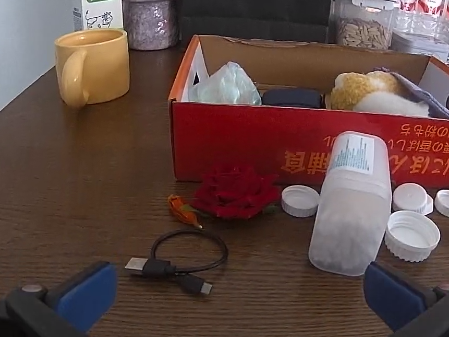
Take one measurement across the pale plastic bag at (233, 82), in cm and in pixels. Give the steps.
Physical size ~ 4.7 cm
Endpoints: (199, 82), (253, 83)
Size in pixels = sqrt((253 - 199)**2 + (83 - 82)**2) = 54 px
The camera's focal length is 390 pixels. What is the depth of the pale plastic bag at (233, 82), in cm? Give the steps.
Distance from the camera = focal length * physical size / size in pixels = 390 * 4.7 / 54 = 33.9 cm
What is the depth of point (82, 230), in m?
0.261
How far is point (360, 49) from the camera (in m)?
0.477
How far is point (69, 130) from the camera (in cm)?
38.7
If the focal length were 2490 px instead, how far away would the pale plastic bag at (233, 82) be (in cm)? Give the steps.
Distance from the camera = focal length * physical size / size in pixels = 2490 * 4.7 / 54 = 216.7 cm
